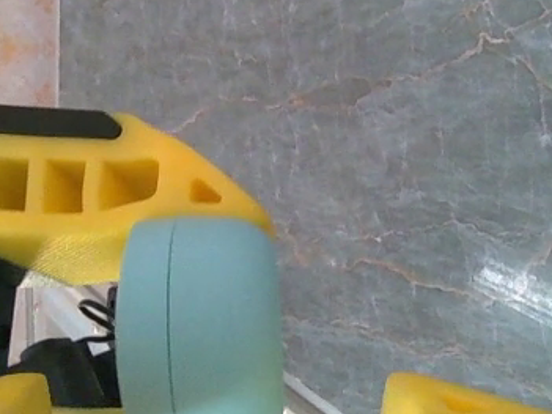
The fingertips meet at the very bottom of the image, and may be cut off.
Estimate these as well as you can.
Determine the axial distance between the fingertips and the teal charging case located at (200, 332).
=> 0.2 in
